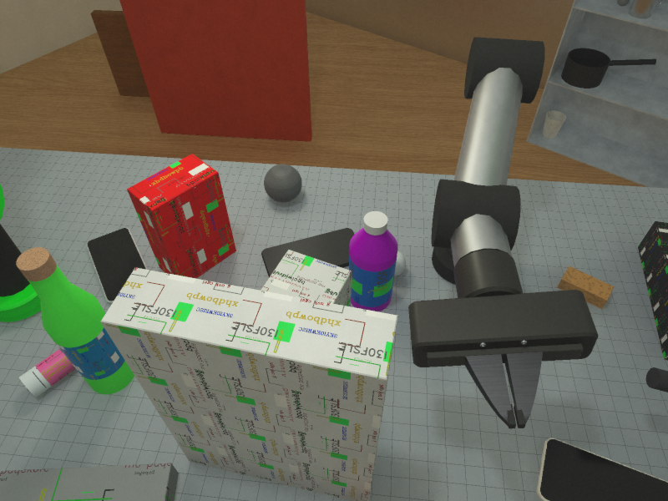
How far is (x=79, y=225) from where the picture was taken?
2.765ft

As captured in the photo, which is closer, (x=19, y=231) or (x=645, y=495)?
(x=645, y=495)

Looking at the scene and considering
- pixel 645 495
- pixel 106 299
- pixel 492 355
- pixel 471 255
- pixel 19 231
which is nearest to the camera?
pixel 492 355

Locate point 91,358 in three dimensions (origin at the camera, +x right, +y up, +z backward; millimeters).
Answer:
(-280, -125, -576)

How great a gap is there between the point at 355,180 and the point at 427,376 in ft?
1.31

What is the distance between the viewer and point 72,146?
2.41m

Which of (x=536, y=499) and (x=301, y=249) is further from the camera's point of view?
(x=301, y=249)

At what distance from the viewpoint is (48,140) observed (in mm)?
2441

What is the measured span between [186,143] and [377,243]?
2013 millimetres

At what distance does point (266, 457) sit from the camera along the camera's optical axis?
20.06 inches

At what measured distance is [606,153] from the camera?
7.661ft

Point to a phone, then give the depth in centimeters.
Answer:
(114, 260), 77.8 centimeters

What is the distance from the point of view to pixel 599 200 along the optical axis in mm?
874

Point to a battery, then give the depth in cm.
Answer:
(47, 373), 62.7 cm

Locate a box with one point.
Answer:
[260, 377]

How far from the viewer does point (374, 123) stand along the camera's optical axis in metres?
2.52

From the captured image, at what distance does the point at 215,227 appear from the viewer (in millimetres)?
735

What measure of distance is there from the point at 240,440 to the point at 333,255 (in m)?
0.35

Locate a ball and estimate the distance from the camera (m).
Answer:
[282,183], 0.828 m

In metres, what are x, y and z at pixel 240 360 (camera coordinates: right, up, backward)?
(-0.068, -0.079, -0.361)

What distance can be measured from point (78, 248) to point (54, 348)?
18.7 cm
